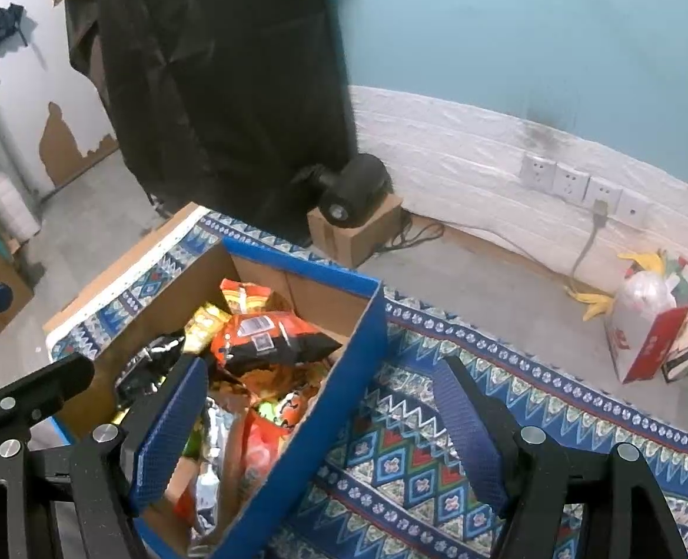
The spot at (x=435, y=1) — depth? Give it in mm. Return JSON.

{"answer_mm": 609}

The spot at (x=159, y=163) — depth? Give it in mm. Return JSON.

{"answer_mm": 768}

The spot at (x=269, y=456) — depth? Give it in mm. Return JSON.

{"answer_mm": 281}

